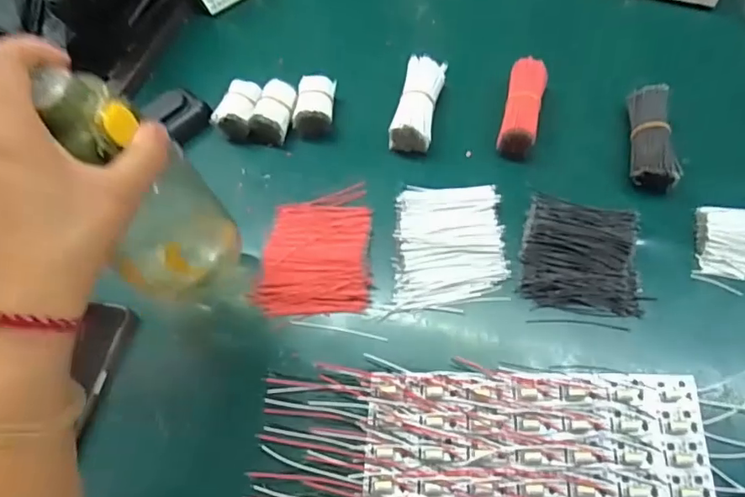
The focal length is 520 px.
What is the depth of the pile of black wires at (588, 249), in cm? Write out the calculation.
Opposite edges: (519, 256), (635, 256)
True size ≈ 9.7 cm
Size in the image = 635 − 519 = 116 px
Depth = focal length × true size / size in the image = 520 × 9.7 / 116 = 43.5 cm
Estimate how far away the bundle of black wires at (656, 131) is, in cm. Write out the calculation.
Opposite edges: (645, 85), (660, 193)
True size ≈ 9.7 cm
Size in the image = √((660 − 645)² + (193 − 85)²) = 109 px
Depth = focal length × true size / size in the image = 520 × 9.7 / 109 = 46.3 cm
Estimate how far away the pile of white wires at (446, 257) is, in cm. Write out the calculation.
Opposite edges: (446, 188), (446, 311)
True size ≈ 10.6 cm
Size in the image = 311 − 188 = 123 px
Depth = focal length × true size / size in the image = 520 × 10.6 / 123 = 44.8 cm
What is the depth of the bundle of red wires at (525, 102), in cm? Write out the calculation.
Opposite edges: (533, 57), (513, 159)
True size ≈ 9.8 cm
Size in the image = √((533 − 513)² + (159 − 57)²) = 104 px
Depth = focal length × true size / size in the image = 520 × 9.8 / 104 = 49.0 cm
